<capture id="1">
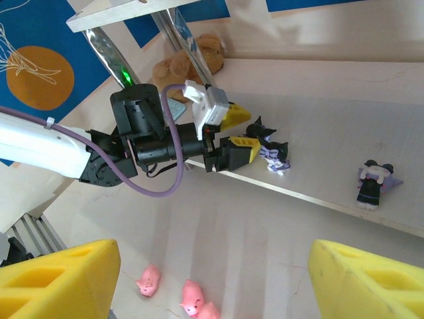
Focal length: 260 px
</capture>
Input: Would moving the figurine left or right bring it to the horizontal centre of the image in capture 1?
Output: left
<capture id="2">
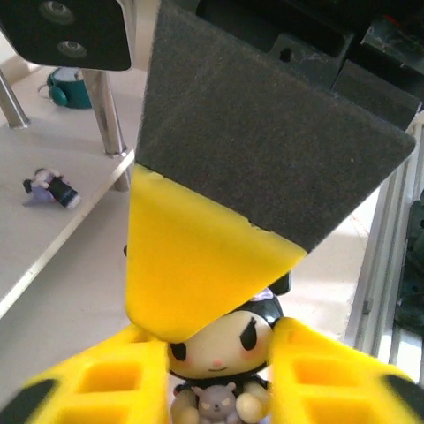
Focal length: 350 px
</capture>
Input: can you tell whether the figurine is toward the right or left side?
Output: left
